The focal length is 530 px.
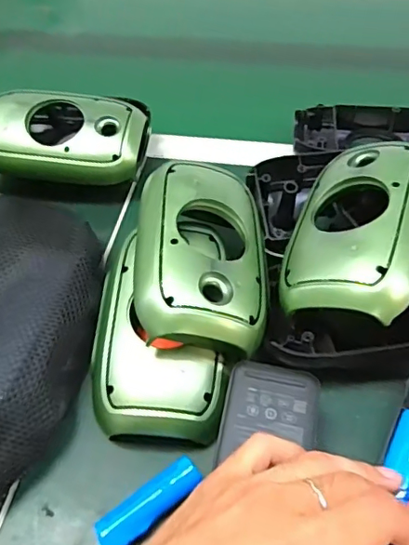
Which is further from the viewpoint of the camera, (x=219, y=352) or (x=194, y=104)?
(x=194, y=104)

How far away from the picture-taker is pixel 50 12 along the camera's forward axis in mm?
1160

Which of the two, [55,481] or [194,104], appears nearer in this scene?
[55,481]

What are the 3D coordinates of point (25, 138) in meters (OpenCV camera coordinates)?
(-0.164, -0.123, 0.470)

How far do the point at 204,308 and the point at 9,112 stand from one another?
28.0 centimetres

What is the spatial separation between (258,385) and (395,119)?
340 mm

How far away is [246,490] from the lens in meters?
0.255

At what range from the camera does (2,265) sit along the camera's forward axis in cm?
37.2

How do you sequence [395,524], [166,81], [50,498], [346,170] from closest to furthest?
[395,524] → [50,498] → [346,170] → [166,81]

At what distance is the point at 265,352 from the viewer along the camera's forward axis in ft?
1.249

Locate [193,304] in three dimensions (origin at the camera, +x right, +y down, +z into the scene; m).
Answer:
(-0.007, 0.019, 0.329)

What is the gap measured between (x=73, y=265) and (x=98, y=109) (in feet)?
0.579

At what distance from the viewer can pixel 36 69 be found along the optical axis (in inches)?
49.18

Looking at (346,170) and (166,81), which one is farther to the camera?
(166,81)

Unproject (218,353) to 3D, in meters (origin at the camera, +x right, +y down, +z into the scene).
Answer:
(0.009, 0.053, 0.357)

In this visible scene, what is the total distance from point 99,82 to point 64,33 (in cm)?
16.6

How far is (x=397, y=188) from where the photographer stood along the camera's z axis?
358 mm

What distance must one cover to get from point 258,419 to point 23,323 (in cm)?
16.2

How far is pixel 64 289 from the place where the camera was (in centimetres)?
36.8

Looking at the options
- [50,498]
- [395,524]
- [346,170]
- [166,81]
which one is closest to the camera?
[395,524]

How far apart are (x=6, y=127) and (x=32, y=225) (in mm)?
126

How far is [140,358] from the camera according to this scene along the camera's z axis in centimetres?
34.9

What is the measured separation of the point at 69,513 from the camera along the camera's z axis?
1.083 ft
